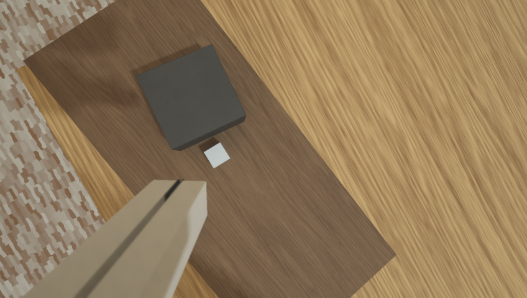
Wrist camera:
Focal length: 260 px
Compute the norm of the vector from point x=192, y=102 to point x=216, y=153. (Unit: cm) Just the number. 8
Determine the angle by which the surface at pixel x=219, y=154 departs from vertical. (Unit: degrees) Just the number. 90
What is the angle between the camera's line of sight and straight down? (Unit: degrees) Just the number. 7
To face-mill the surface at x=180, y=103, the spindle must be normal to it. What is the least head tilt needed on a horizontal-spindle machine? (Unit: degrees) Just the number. 90
